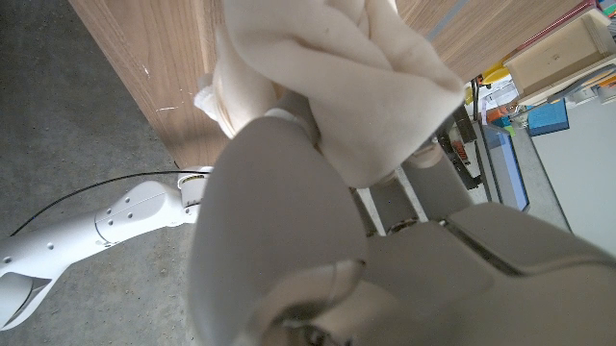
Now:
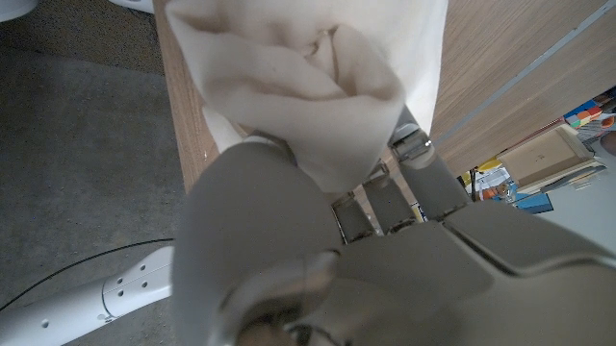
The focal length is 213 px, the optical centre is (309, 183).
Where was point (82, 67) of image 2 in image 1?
out of view
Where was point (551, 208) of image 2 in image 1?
[567, 126]
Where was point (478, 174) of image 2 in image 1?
[485, 89]
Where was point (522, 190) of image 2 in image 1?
[526, 100]
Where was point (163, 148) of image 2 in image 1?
hidden
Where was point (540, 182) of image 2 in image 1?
[548, 88]
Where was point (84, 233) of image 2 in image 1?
[81, 171]
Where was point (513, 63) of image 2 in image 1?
out of view
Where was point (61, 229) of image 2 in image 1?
[58, 168]
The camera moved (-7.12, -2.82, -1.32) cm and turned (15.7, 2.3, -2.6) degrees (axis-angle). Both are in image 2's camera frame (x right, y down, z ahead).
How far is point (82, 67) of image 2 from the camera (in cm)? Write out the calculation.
Same point in image 1: out of view, so can't triangulate
Depth ≈ 91.5 cm
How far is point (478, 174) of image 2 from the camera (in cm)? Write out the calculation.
Same point in image 1: (485, 89)
Lens distortion: small, but non-square pixels can throw off triangulation
Depth ≈ 84.5 cm
